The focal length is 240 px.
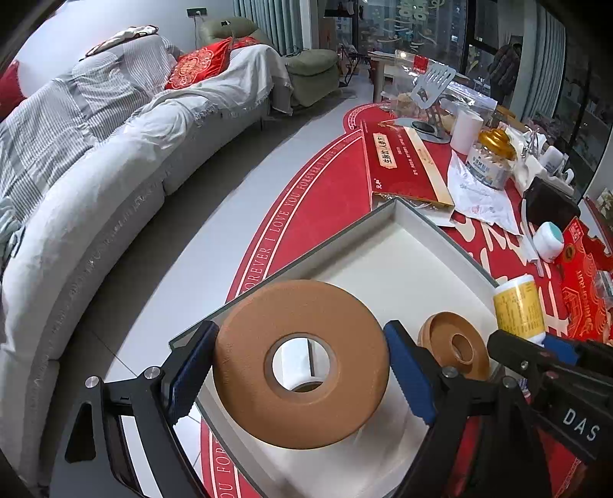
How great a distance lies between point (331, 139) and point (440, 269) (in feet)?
4.35

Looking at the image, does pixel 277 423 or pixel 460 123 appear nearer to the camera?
pixel 277 423

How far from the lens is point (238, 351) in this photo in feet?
0.32

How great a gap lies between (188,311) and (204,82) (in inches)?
40.56

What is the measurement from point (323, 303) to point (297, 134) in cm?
150.0

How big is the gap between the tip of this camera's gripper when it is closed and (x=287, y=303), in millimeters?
30

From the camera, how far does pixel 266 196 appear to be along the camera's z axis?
1.00m

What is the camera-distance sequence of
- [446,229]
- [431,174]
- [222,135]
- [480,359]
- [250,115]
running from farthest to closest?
[250,115], [222,135], [431,174], [446,229], [480,359]

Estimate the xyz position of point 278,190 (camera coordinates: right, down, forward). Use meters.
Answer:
(-0.100, -0.317, 1.020)

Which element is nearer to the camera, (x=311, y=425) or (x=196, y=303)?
(x=311, y=425)

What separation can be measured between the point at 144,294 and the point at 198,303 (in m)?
0.25

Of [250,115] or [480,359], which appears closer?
[480,359]

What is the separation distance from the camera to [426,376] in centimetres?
6.9

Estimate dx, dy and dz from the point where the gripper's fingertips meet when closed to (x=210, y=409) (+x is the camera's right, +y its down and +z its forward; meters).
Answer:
(-0.074, 0.087, 0.025)

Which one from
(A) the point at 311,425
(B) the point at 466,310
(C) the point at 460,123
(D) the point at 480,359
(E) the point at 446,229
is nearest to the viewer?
(A) the point at 311,425

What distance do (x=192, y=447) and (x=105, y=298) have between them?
0.67 m

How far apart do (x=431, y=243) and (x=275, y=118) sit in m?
1.64

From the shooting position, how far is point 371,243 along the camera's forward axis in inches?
10.33

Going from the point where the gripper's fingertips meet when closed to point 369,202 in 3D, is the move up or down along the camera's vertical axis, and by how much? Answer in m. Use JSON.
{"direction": "up", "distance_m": 0.116}

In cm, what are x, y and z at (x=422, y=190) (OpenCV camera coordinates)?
(17.2, -9.9, 29.0)

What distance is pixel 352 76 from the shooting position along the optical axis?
8.683 feet

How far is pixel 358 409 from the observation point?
8.7cm

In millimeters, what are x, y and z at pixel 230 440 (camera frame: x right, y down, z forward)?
(-57, 144, 143)

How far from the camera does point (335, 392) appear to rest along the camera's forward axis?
3.57 inches

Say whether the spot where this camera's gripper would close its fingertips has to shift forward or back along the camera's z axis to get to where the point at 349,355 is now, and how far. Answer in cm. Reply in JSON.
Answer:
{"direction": "back", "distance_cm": 3.3}

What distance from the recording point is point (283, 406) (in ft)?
0.29

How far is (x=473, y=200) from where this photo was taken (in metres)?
0.30
